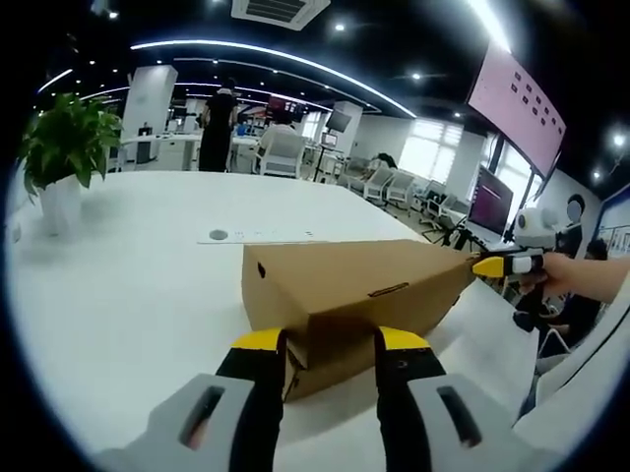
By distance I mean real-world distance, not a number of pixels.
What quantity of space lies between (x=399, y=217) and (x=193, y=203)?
3.897 meters

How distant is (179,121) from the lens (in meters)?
3.621

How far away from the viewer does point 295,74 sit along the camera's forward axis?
3.944 meters

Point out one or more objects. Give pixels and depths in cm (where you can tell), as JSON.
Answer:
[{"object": "brown cardboard shoe box", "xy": [345, 270], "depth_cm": 15.4}, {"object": "white table", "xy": [128, 285]}, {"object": "potted plant", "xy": [64, 147]}, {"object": "flat socket panel", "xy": [261, 236], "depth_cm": 43.0}]

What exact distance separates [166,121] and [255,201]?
18.075ft

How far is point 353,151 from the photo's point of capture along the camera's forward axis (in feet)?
20.943

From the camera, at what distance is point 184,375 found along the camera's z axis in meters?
0.138

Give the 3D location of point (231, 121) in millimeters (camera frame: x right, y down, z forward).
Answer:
(-1178, -1450, 2063)

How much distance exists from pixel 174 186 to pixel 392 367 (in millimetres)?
763

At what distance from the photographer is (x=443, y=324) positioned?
1.036 feet

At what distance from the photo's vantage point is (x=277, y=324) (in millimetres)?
126

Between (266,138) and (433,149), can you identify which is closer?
(266,138)

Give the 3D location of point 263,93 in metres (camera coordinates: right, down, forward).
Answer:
(-2.023, -4.580, 5.152)

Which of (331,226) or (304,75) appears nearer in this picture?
(331,226)

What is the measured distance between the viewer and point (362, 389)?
0.611ft

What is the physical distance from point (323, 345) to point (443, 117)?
574.1 cm

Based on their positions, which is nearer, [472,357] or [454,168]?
[472,357]

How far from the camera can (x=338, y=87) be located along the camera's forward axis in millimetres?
4437
